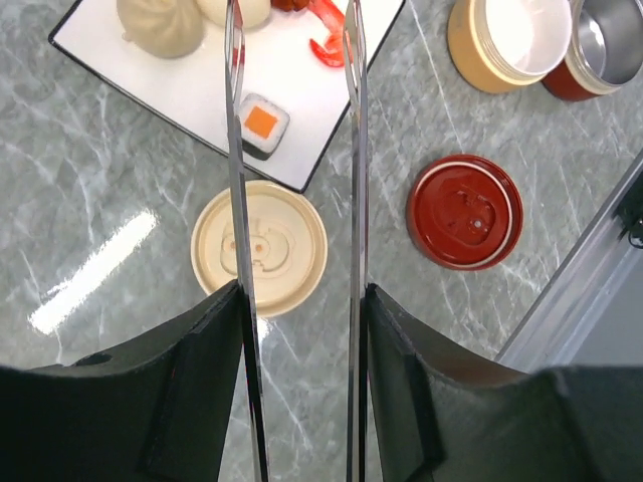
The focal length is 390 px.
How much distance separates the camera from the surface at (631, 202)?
50.4 cm.
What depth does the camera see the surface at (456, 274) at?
42.5 cm.
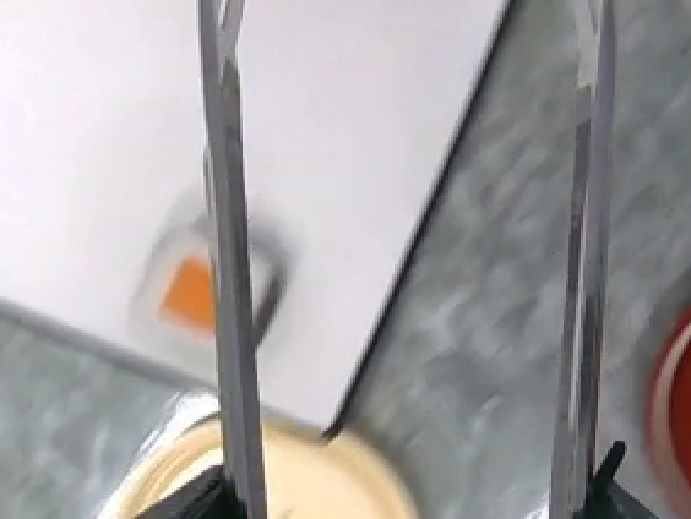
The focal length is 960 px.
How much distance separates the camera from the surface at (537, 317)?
35.6 cm.
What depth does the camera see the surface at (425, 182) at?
34.2 cm.
